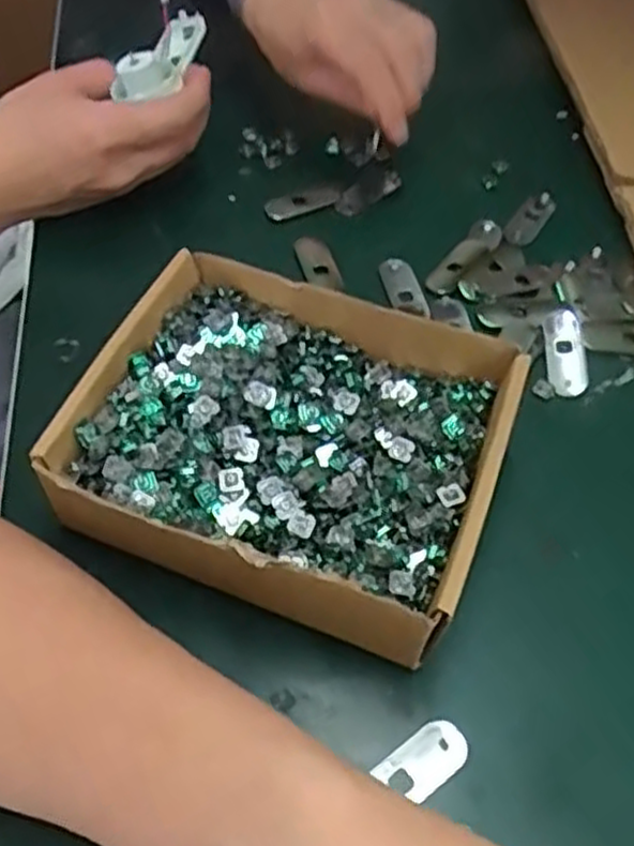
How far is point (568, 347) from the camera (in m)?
0.40
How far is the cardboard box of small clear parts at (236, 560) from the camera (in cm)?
33.4
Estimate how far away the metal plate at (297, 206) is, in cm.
47.0
